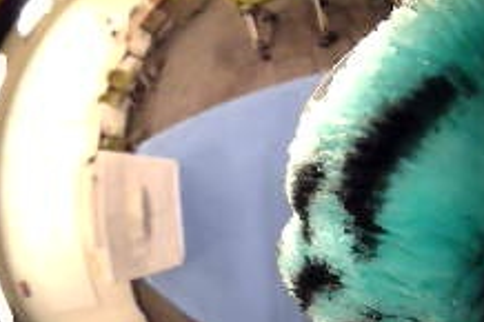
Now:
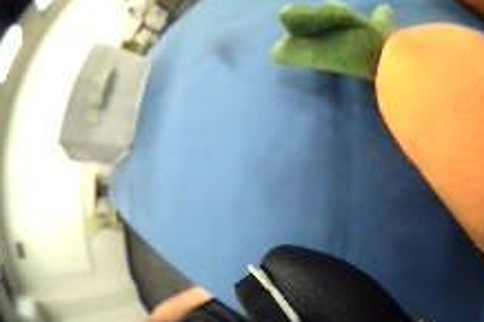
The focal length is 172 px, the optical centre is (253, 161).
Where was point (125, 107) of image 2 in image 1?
[168, 227]
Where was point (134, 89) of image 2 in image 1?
[171, 204]
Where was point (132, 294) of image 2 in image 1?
out of view
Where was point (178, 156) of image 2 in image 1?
[268, 304]
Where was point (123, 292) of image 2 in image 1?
out of view
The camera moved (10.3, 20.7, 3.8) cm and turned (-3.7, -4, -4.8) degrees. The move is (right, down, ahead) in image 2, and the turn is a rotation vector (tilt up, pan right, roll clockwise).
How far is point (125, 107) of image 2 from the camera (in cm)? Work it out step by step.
Match in image 1: (168, 227)
Lens distortion: too large to triangulate
Depth by eye ≈ 28.9 cm
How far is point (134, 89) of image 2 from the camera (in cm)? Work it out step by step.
Match in image 1: (171, 204)
Lens distortion: too large to triangulate
Depth by eye ≈ 30.3 cm
